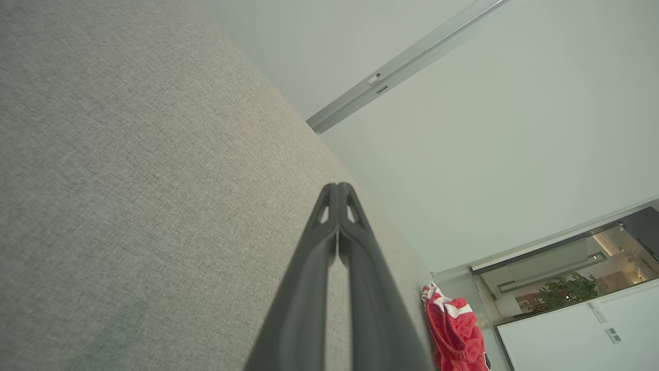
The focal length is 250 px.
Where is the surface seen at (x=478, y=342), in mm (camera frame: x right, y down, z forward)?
(263, 291, 431)

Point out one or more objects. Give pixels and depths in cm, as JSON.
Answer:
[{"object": "garment", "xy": [453, 329], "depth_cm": 43.5}]

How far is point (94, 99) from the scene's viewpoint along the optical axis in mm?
165

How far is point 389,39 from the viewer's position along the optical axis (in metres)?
0.64

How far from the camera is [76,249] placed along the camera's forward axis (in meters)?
0.13

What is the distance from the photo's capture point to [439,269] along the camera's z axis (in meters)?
1.25

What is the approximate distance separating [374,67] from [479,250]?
973mm

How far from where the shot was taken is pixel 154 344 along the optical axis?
14.1 centimetres

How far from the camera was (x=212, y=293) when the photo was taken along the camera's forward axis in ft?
0.58

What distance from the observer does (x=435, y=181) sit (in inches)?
36.28

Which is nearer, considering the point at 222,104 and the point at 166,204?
the point at 166,204

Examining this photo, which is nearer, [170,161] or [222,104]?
[170,161]

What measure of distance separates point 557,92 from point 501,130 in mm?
173

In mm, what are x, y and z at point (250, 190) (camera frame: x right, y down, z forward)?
(-77, 12, 248)

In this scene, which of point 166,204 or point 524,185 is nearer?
point 166,204

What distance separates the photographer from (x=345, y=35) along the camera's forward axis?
63.6 centimetres

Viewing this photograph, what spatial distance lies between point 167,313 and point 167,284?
17 millimetres

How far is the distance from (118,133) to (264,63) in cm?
58.7
